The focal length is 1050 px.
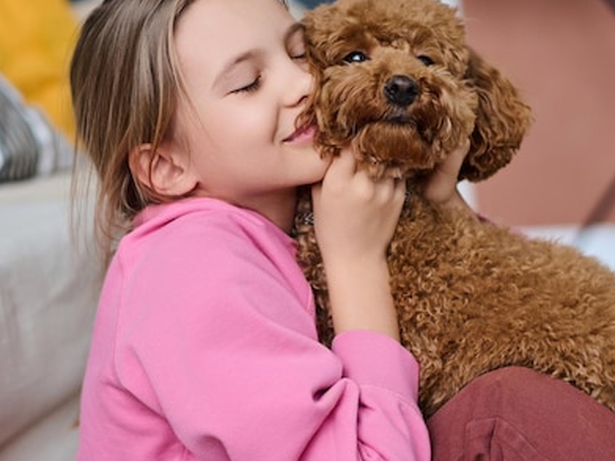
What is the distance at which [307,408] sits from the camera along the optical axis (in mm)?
820

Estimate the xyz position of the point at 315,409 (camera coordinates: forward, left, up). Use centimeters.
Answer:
(82, -1, -14)

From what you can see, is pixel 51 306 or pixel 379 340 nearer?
pixel 379 340

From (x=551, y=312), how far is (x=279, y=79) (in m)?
0.33

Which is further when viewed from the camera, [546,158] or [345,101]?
[546,158]

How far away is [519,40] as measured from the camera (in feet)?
9.82

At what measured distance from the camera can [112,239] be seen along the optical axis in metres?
1.15

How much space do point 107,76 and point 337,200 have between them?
0.88 ft

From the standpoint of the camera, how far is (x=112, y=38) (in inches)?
40.9

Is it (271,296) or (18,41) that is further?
(18,41)

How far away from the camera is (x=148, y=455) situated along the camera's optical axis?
0.93m

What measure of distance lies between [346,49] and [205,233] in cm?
22

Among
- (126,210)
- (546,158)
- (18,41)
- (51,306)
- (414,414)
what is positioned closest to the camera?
(414,414)

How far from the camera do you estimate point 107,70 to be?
41.3 inches

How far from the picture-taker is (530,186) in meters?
3.08

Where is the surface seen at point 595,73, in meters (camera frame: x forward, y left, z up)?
(2.99, -0.82, 0.45)

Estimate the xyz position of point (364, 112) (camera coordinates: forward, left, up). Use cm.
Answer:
(91, -5, 10)

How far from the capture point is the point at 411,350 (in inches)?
38.2

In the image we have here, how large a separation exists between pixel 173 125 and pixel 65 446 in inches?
23.9

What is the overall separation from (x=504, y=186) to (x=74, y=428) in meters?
1.92

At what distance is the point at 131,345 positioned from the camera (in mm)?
885

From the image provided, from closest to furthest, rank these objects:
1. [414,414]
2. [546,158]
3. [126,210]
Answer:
[414,414] → [126,210] → [546,158]

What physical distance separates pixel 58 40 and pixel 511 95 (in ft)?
5.15
